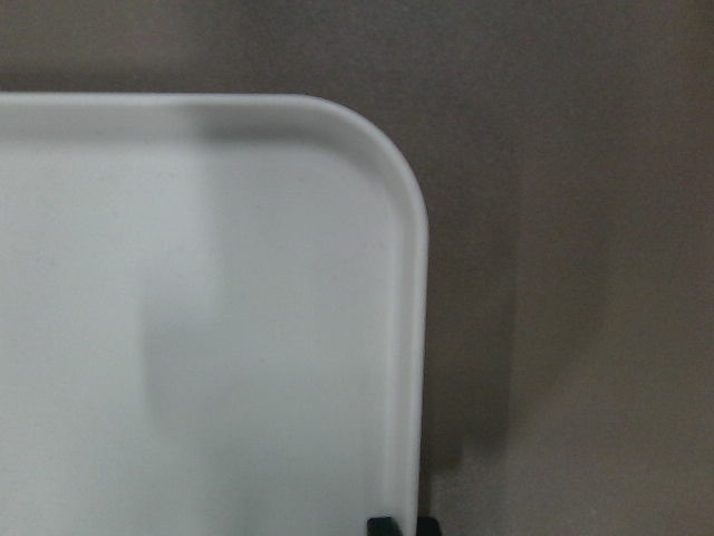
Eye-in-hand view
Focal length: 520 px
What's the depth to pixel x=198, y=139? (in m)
0.141 meters, roughly.
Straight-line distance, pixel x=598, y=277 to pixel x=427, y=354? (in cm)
Roughly 5.5 centimeters in a straight line.
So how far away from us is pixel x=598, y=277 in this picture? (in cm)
Roughly 15.1 centimeters from the viewpoint.
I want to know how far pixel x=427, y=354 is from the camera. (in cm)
It's 15.5 centimeters away.
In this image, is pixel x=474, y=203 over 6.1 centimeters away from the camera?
Yes.
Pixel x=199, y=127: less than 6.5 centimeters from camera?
No.
